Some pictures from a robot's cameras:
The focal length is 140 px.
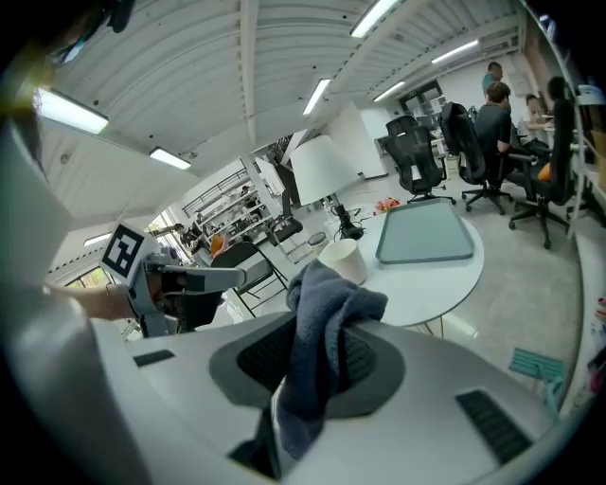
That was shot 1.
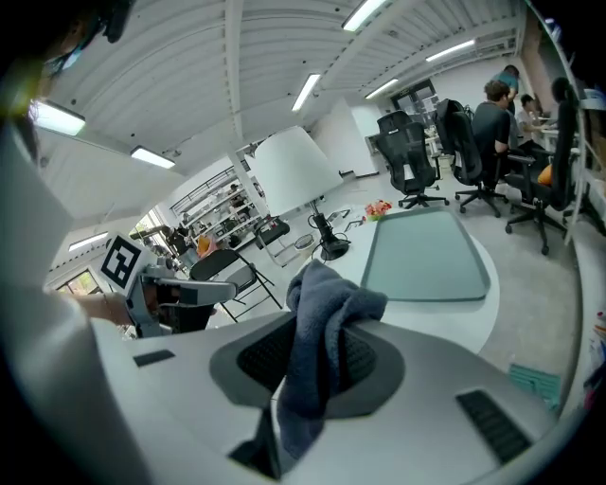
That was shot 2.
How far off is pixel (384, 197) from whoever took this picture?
2.44 meters
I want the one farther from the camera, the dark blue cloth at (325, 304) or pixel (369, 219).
pixel (369, 219)
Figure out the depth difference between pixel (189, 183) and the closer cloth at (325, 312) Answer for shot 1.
3.12 meters
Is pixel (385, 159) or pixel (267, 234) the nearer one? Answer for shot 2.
pixel (385, 159)
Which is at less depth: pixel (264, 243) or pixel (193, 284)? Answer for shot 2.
pixel (193, 284)
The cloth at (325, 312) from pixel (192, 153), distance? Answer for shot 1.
3.60 meters
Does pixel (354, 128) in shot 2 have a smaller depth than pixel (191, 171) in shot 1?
no
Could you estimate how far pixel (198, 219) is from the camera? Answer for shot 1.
3.42 meters
